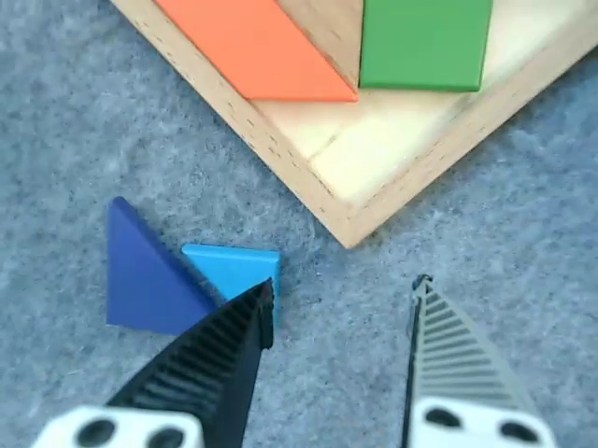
The dark blue triangle at (141,281) is how far from the camera?
approx. 0.148 m
The light blue triangle at (234,266) is how far from the camera?
approx. 0.145 m
The spot at (19,306) is how far from the camera?
approx. 0.165 m
The spot at (147,100) is how far from the camera?
approx. 0.140 m
The spot at (281,331) is how far from the camera?
approx. 0.160 m
The spot at (543,222) is how far from the camera?
approx. 0.142 m
What's the distance from my viewpoint to the spot at (460,184)?
approx. 0.141 m
